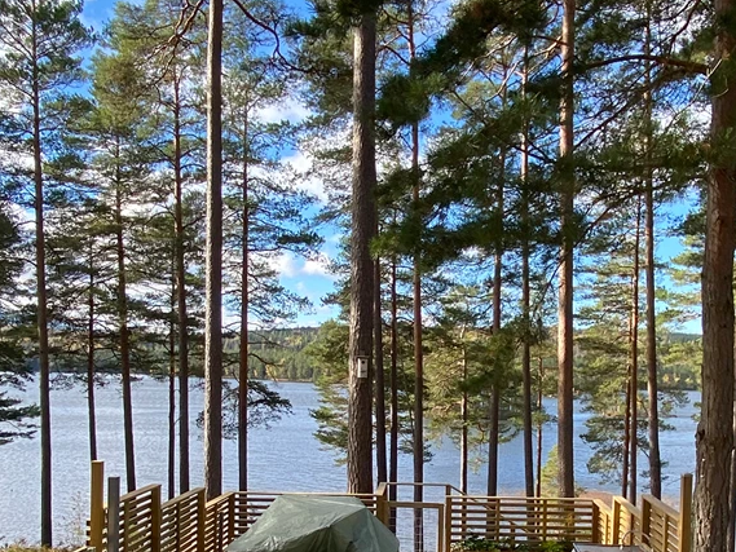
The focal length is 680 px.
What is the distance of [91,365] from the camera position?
1843 centimetres

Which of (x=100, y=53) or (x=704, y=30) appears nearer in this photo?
(x=704, y=30)

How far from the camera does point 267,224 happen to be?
17.3 meters

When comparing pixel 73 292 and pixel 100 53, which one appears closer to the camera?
pixel 100 53

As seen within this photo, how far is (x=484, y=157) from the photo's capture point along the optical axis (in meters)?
5.32

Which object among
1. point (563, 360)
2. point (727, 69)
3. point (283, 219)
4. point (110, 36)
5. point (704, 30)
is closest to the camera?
point (727, 69)

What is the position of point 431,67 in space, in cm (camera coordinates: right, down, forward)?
(53, -164, 563)

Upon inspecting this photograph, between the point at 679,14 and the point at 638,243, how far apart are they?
40.0 feet

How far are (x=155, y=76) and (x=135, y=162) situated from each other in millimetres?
3485

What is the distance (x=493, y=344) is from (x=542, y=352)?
1482cm

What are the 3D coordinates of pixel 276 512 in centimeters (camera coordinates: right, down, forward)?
(-94, 247, 693)

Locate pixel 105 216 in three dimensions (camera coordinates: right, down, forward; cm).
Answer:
(-629, -135, 1731)

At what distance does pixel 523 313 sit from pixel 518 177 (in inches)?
46.0

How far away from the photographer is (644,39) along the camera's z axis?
19.3 feet

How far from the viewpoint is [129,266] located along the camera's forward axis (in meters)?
17.8

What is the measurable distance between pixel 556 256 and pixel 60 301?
1550cm

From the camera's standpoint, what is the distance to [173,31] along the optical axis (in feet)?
42.0

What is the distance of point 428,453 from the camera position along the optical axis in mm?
20464

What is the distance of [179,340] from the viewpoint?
18043 millimetres

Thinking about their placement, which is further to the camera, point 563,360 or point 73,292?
point 73,292

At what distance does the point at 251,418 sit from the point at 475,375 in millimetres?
13445

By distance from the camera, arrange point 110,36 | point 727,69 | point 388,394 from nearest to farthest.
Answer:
point 727,69 → point 110,36 → point 388,394

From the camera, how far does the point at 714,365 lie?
5.16m
